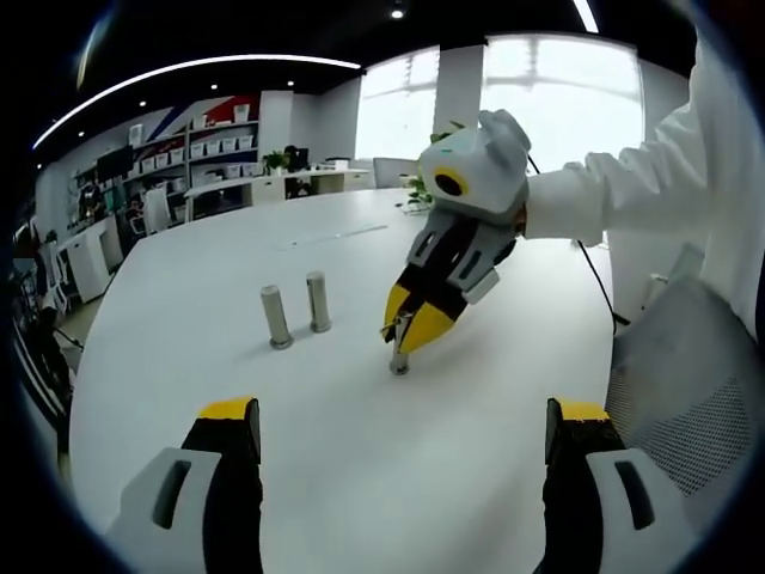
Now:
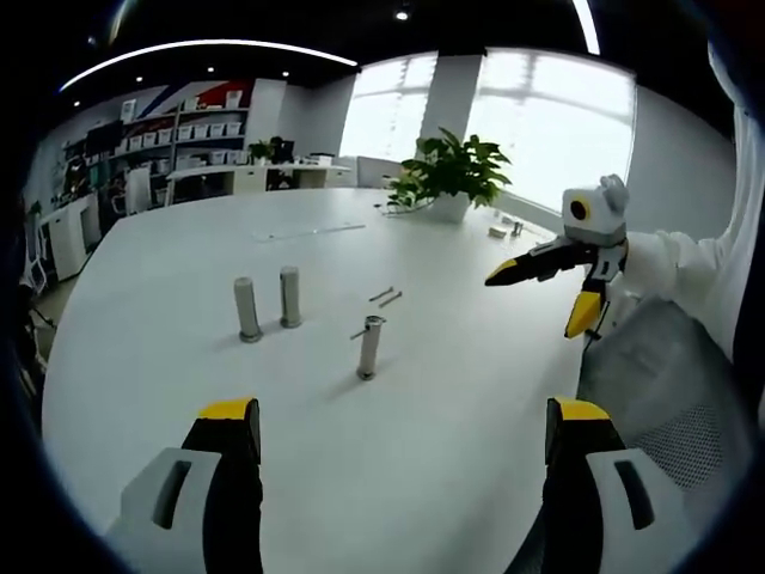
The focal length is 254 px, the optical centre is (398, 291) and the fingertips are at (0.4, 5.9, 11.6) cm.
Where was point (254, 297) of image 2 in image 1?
[282, 305]
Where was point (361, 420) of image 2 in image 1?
[395, 416]
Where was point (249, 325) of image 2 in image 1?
[279, 332]
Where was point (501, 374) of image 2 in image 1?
[533, 364]
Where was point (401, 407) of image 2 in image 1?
[435, 400]
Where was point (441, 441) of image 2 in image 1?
[476, 434]
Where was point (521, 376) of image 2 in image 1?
[552, 365]
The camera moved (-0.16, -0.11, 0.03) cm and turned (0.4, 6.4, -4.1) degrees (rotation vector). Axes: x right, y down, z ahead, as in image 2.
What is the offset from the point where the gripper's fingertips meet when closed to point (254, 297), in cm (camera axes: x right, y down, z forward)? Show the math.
In image 1: (282, 305)
Lens distortion: too large to triangulate
Depth by eye ≈ 22.0 cm
Right of the camera ≈ -14.1 cm
Down from the camera ≈ 0.6 cm
Offset = (right, down, depth) - fingertips = (-14.1, 0.6, 22.0) - (0.4, 5.9, 11.6) = (-14.5, -5.3, 10.4) cm
Is that point where the fingertips would close? no
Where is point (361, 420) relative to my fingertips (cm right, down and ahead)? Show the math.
In image 1: (395, 416)
Lens distortion: small
Without the rotation = (395, 416) rotated by (-0.4, -6.4, 4.1) degrees = (357, 418)
Shift in x = 357 - 361 = -4 px, too small to triangulate
Depth by eye ≈ 18.4 cm
Right of the camera ≈ -2.9 cm
Down from the camera ≈ 10.3 cm
Offset = (right, down, depth) - fingertips = (-2.9, 10.3, 18.4) - (0.4, 5.9, 11.6) = (-3.3, 4.4, 6.8) cm
Is that point where the fingertips would close? no
